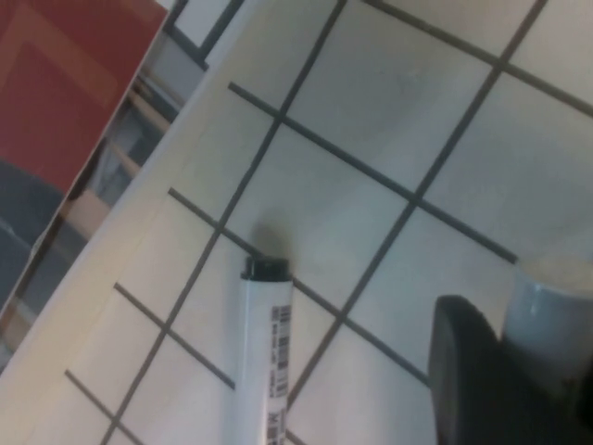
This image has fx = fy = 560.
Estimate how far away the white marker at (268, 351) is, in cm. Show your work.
True span: about 1.5 cm
Opposite edges: (241, 350), (288, 352)
Span in pixels = sqrt((288 - 241)^2 + (352 - 350)^2) = 47 px
Depth = focal length * true span / span in pixels = 560 * 1.5 / 47 = 17.9 cm
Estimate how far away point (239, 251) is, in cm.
19.0
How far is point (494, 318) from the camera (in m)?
0.155
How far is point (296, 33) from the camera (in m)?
0.180
